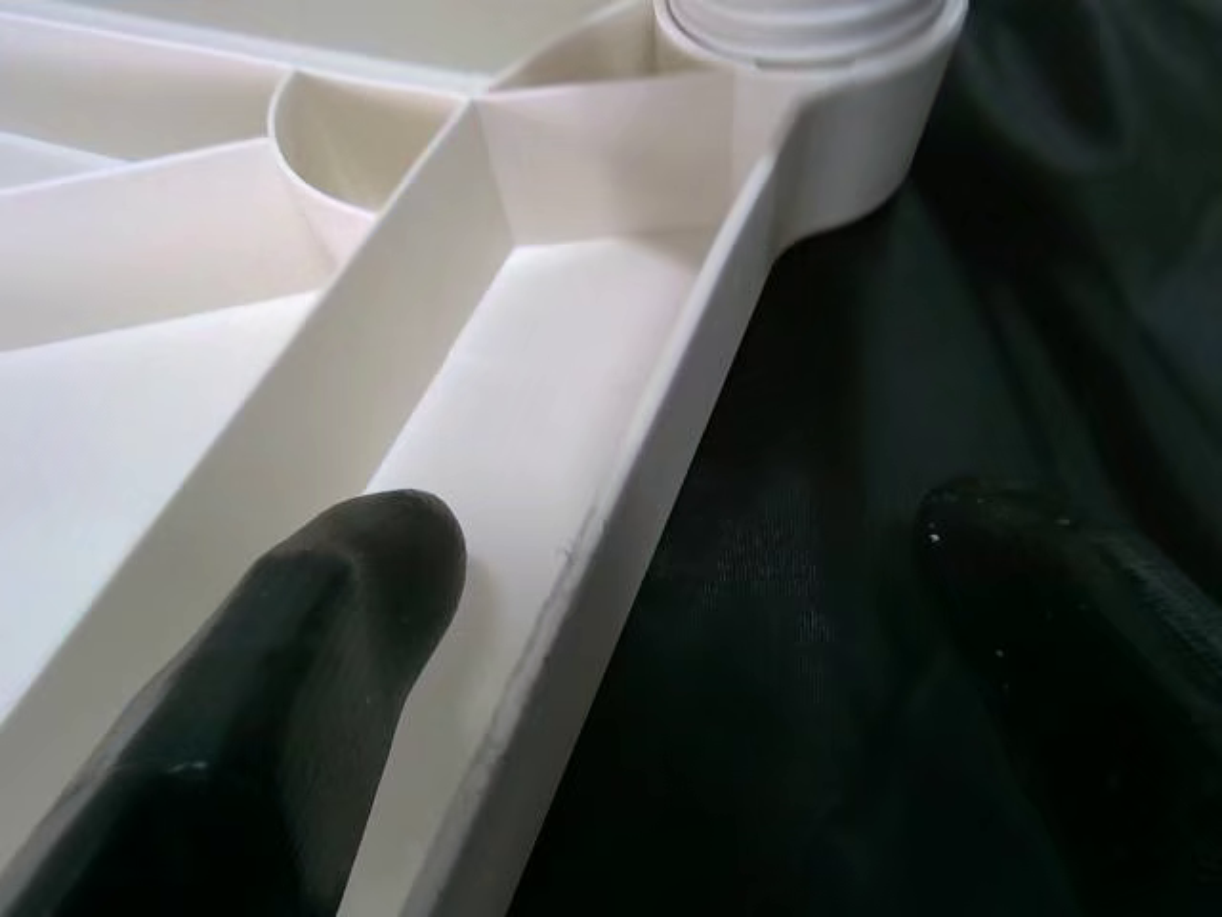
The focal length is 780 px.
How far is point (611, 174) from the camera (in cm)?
16.7
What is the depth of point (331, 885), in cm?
6.5
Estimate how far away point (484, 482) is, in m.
0.142
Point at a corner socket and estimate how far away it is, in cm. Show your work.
Position in the image: (812, 58)
Edge pixels: (671, 35), (919, 35)
Size in pixels = 919 - 671 = 248 px
Actual size: about 4.6 cm
Distance from the camera = focal length * actual size / size in pixels = 780 * 4.6 / 248 = 14.5 cm
